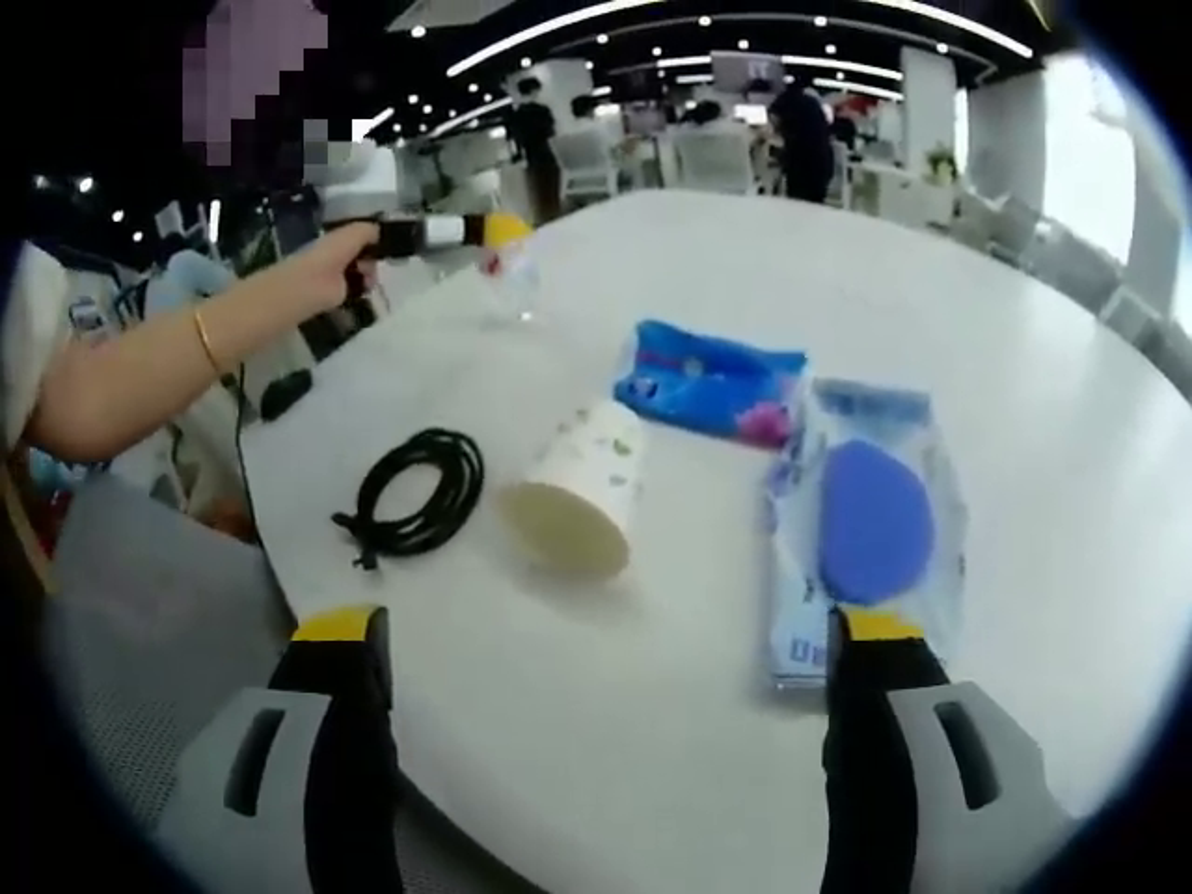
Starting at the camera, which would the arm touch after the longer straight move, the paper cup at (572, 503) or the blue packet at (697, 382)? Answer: The blue packet.
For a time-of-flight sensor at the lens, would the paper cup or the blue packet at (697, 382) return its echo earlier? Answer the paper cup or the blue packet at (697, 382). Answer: The paper cup.
